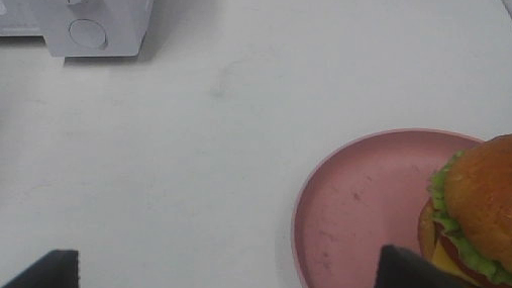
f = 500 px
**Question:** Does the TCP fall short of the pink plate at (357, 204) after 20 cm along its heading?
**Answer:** yes

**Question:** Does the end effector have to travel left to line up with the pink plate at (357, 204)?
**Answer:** no

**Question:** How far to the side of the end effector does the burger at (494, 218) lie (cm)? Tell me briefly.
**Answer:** Just about 14.4 cm to the right.

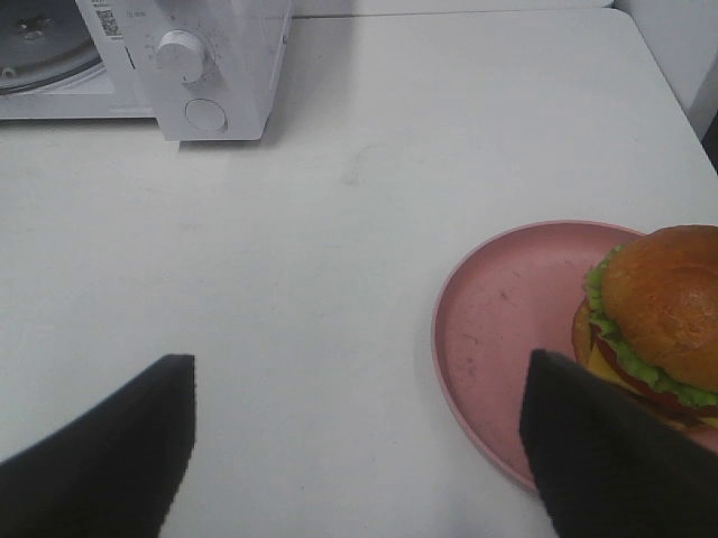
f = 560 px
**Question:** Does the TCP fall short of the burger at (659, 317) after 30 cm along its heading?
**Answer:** no

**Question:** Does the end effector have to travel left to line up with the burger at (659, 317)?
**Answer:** no

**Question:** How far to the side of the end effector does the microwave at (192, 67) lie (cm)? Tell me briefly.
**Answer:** Just about 12.4 cm to the left.

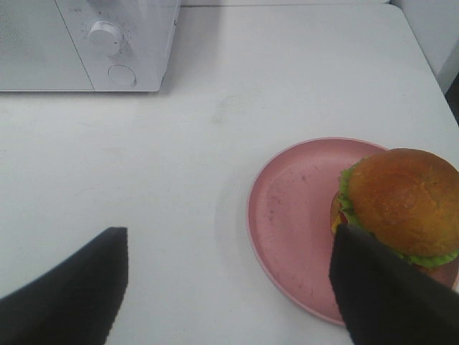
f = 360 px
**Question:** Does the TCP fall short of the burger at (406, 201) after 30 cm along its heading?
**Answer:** no

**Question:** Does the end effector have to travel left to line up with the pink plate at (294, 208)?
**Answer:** no

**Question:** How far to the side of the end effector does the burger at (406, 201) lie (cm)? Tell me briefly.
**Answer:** Just about 15.3 cm to the right.

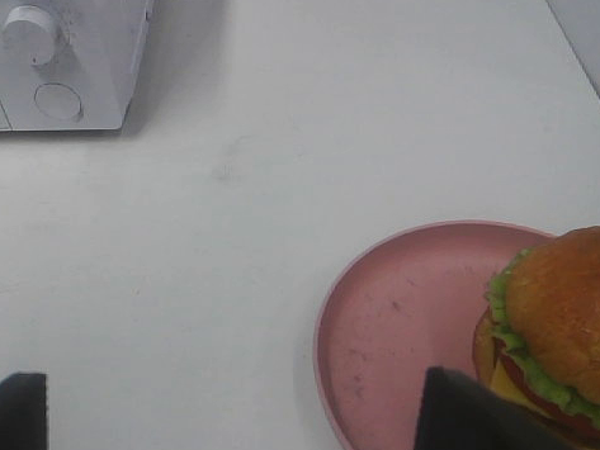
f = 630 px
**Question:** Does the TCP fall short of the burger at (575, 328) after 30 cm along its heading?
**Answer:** no

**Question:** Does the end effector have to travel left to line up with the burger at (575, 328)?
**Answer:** no

